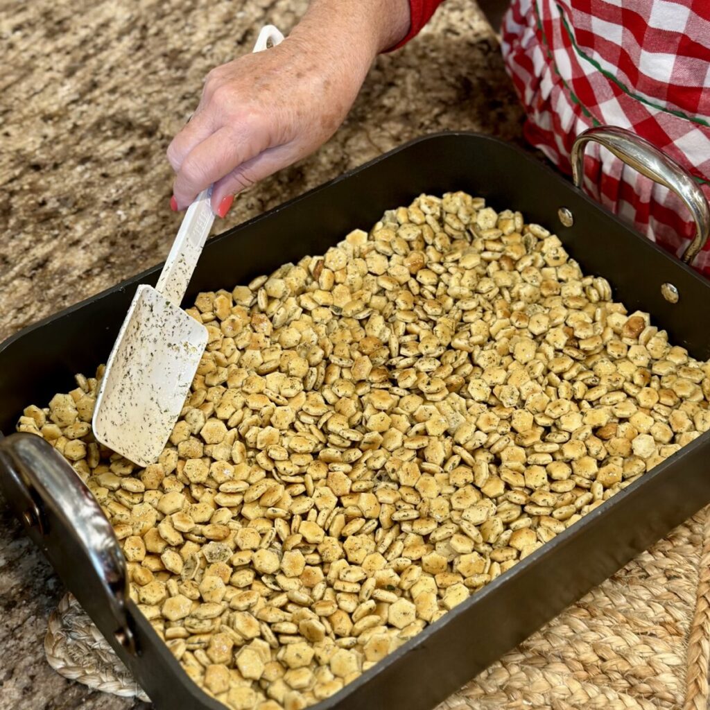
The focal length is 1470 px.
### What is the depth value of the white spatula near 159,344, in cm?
About 83.5 cm from the camera.

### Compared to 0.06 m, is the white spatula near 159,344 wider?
No

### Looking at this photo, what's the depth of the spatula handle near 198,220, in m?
0.844 m, roughly.

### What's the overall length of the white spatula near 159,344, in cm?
Around 25.6 cm, longest side.

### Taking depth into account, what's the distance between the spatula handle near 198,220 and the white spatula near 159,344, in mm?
74 mm

